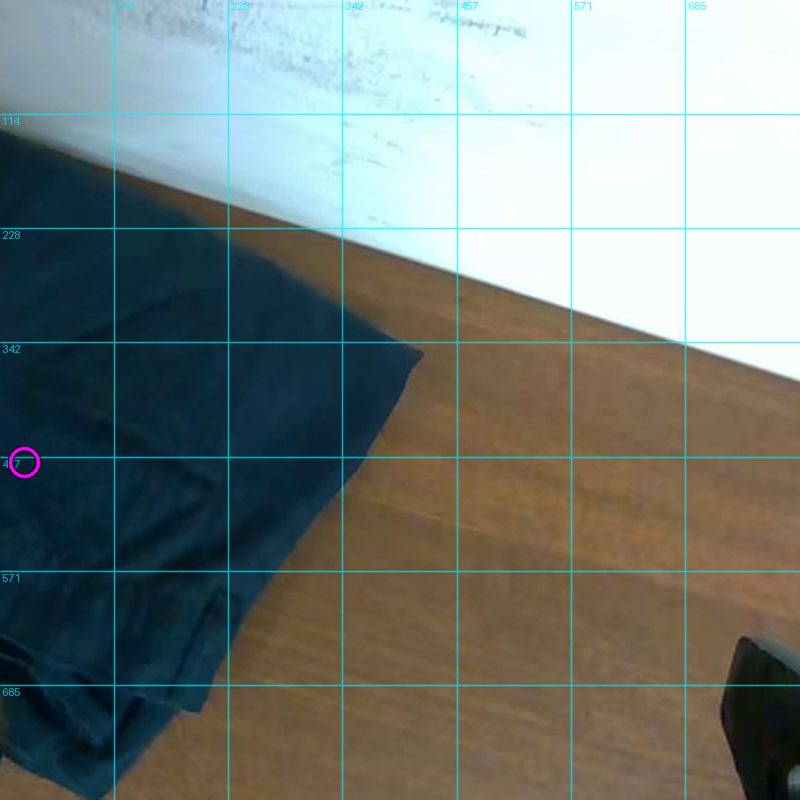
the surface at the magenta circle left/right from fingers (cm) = left: 15.6
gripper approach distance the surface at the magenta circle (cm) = 22.2
